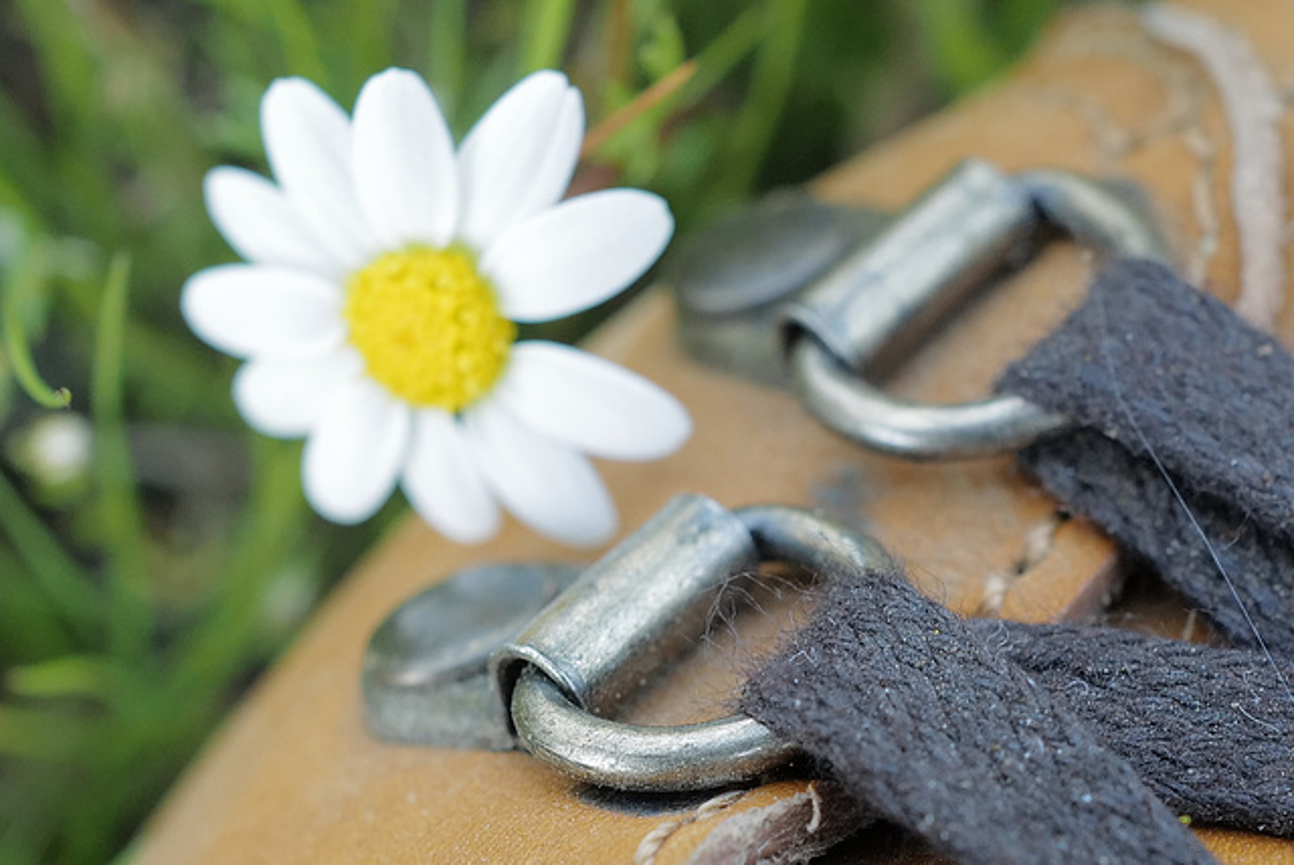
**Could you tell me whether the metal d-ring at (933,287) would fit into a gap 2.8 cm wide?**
yes

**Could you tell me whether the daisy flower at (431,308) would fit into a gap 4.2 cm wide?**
yes

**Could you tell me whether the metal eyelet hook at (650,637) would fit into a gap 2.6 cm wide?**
yes

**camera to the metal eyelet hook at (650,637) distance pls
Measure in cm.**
Roughly 7.8 cm from the viewpoint.

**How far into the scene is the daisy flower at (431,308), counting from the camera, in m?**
It's roughly 0.084 m from the lens.

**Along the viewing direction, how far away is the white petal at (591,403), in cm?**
8.3 cm.

